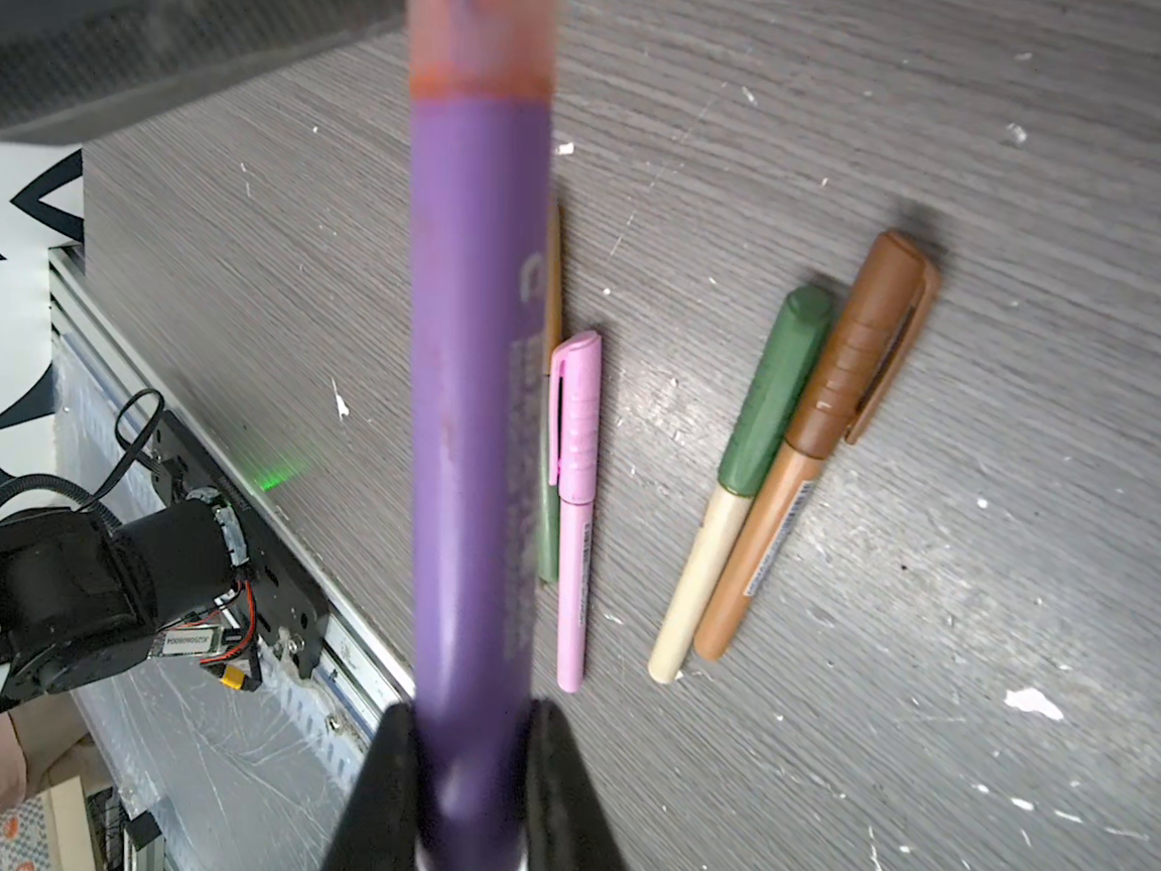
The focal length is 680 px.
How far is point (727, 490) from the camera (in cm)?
20.5
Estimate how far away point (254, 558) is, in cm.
43.1
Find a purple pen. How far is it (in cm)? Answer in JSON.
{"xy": [484, 54], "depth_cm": 6.2}
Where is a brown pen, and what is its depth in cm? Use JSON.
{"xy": [893, 289], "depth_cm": 16.5}
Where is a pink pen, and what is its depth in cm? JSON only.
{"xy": [577, 357], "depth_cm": 22.8}
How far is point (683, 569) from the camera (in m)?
0.235
